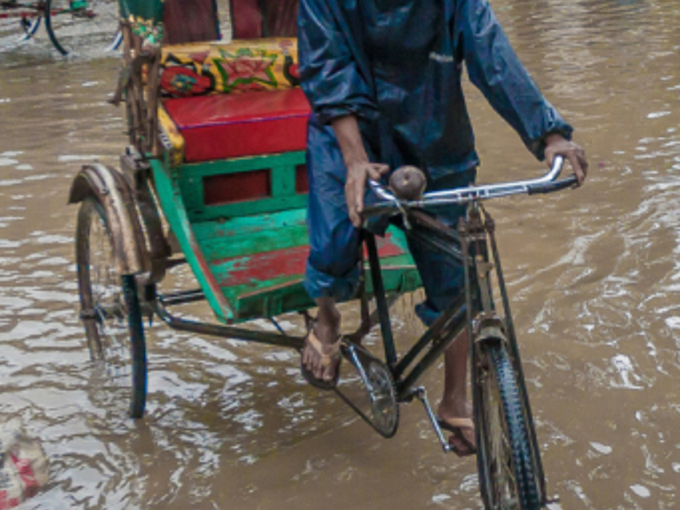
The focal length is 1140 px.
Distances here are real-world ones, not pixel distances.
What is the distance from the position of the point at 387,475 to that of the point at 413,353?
0.50m

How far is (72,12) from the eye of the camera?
30.9 ft

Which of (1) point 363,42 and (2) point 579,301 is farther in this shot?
(2) point 579,301

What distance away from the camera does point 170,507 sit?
332cm

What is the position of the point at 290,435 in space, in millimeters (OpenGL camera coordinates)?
(-149, -563, -3651)

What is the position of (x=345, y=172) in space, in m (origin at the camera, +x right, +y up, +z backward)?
(0.02, 0.21, -2.94)

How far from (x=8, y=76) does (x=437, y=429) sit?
265 inches

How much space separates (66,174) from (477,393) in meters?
4.14

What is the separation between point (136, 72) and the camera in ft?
11.9

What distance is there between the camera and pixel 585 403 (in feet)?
11.9

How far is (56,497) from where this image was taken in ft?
11.2

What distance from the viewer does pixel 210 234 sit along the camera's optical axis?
3.87 meters

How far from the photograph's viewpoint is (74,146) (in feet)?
22.4

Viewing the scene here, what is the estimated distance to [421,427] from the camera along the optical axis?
11.9ft

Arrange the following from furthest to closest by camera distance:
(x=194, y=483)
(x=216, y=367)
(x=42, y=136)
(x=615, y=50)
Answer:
1. (x=615, y=50)
2. (x=42, y=136)
3. (x=216, y=367)
4. (x=194, y=483)

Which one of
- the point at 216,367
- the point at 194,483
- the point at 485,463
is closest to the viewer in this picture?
the point at 485,463

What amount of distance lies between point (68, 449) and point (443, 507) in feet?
4.00

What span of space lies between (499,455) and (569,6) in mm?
8496

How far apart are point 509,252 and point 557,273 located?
327 millimetres

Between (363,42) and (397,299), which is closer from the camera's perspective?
(363,42)

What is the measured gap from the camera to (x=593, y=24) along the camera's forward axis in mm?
9513

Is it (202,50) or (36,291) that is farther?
(36,291)

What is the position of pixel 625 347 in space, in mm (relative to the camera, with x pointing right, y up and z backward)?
(1007, -331, -3962)
